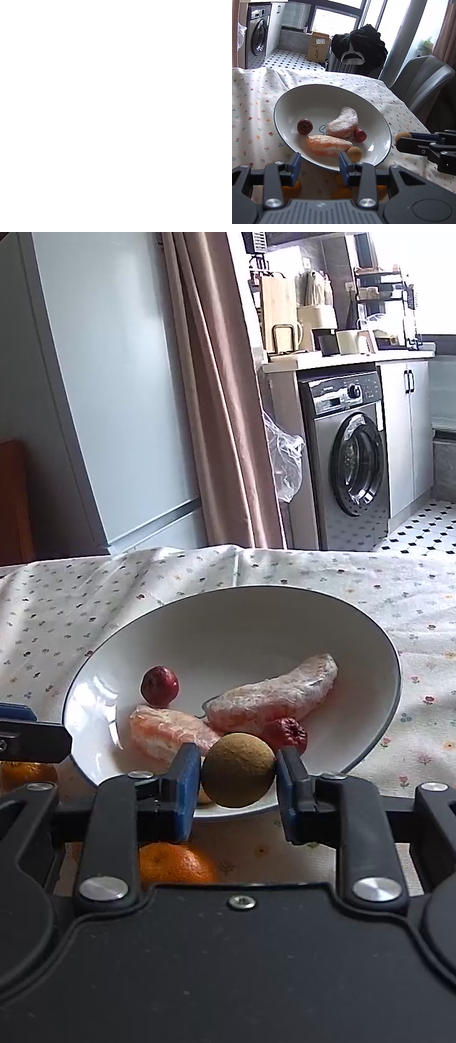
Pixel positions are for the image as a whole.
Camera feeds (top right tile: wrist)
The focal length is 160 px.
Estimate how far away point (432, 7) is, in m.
0.789
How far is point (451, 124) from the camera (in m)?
1.029
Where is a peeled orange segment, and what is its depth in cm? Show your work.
Position in the image: (328, 146)
Endpoints: (305, 144), (351, 147)
Size in the image = √((351 − 305)² + (147 − 144)²) = 46 px
True size ≈ 7.1 cm
Depth = focal length × true size / size in the image = 160 × 7.1 / 46 = 24.7 cm
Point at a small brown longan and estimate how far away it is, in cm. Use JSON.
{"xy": [354, 154], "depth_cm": 23.2}
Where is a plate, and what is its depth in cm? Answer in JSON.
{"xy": [385, 125], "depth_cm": 28.9}
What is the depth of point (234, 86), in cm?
33.1
